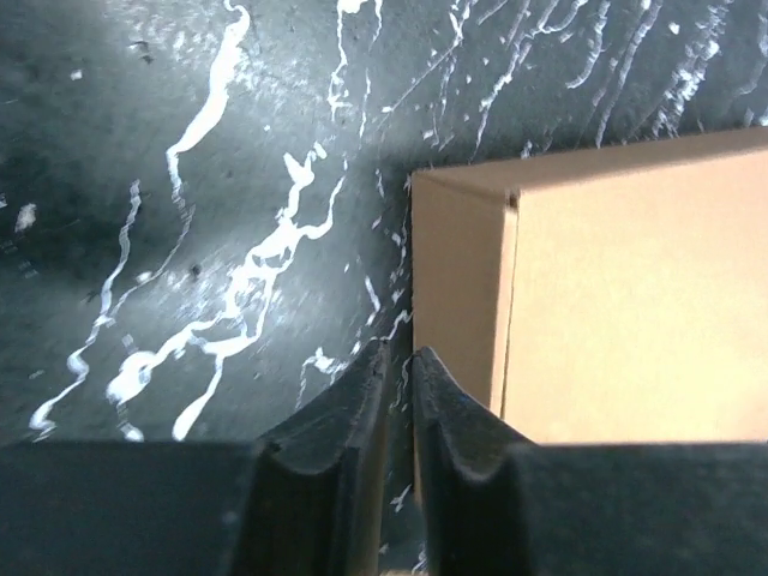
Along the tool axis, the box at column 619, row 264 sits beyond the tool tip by 0.059 m.
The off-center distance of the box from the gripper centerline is 0.087 m right.
